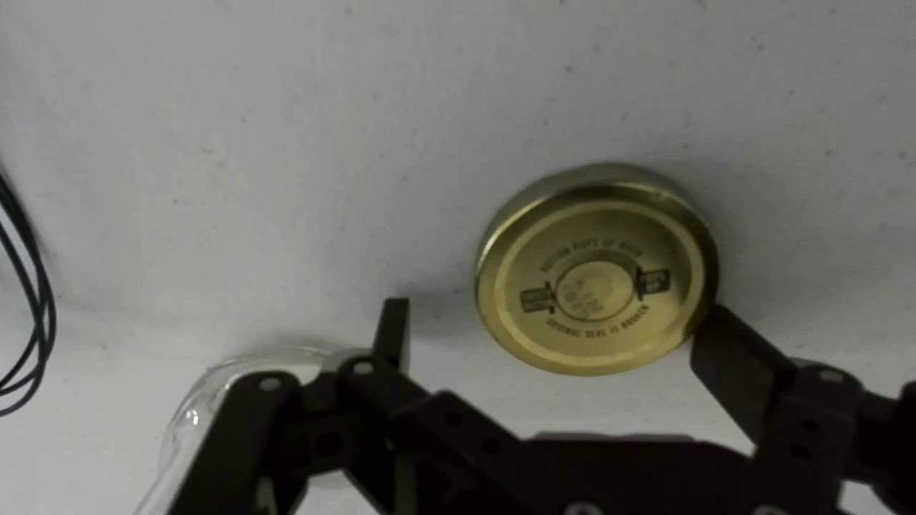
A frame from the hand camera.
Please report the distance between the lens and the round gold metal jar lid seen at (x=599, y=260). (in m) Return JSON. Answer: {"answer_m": 0.140}
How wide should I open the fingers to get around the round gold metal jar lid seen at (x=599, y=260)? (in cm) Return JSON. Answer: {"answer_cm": 6.4}
